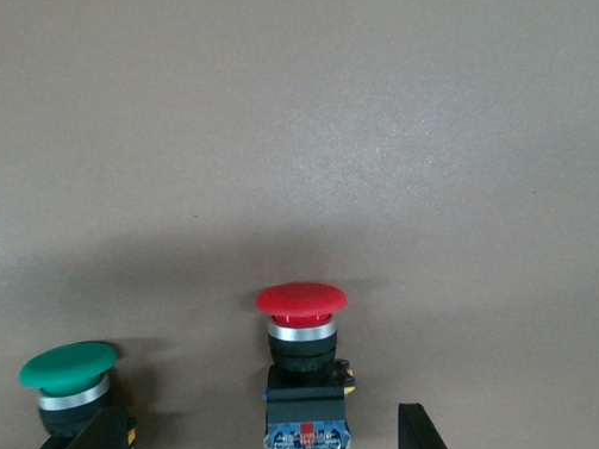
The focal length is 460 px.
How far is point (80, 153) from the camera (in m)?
0.208
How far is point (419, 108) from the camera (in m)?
0.209
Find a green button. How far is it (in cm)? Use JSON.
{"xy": [67, 369], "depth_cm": 19.4}
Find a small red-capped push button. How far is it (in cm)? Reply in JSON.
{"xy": [297, 304], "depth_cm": 19.4}
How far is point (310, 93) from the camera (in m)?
0.207
